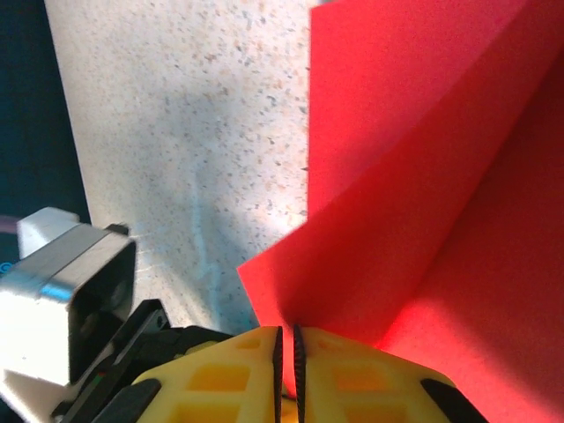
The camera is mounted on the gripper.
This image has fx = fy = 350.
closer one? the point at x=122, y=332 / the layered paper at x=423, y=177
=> the layered paper at x=423, y=177
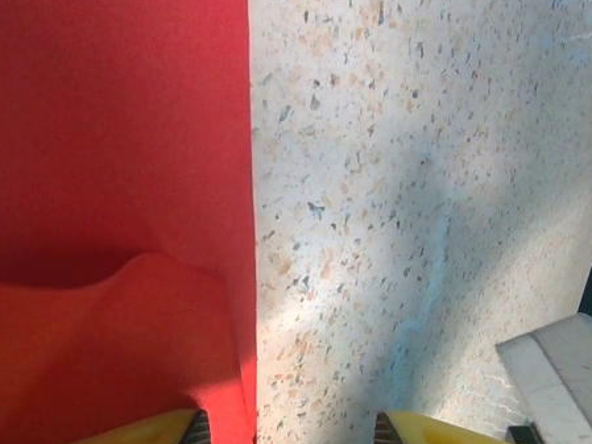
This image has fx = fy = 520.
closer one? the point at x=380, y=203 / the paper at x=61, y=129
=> the paper at x=61, y=129
